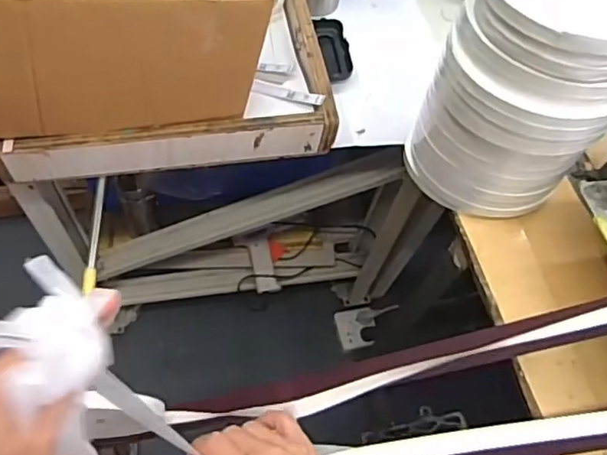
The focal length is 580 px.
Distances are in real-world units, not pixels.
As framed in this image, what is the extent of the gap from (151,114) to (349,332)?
93.1cm

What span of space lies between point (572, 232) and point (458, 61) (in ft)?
0.863

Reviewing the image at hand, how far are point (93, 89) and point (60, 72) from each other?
4.1 centimetres

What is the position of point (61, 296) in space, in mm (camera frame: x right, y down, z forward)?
(-143, 40, 330)

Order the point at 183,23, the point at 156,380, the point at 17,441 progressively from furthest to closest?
the point at 156,380 → the point at 183,23 → the point at 17,441

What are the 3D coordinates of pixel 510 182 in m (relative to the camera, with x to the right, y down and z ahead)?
(0.214, -0.051, 0.636)

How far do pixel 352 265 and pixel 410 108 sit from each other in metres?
0.587

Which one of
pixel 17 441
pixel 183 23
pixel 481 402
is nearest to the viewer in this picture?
pixel 17 441

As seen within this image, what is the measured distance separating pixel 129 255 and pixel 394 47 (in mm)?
595

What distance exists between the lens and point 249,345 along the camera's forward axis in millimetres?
1430

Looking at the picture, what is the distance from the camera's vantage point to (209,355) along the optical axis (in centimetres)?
142.6

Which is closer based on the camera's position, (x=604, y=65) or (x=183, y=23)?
(x=604, y=65)

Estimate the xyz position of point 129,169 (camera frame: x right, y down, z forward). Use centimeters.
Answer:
(-20.6, -6.9, 65.2)

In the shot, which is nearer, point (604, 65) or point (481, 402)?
point (604, 65)

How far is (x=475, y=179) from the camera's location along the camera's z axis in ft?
2.080

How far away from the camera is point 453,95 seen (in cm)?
56.9

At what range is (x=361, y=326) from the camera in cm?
143.5

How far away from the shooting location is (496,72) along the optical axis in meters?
0.523

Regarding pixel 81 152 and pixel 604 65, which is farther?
pixel 81 152

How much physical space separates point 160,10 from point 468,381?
3.399 ft

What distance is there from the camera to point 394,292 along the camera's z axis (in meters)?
1.399

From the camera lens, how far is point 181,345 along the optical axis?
55.65 inches

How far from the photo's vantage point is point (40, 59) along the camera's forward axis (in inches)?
20.04
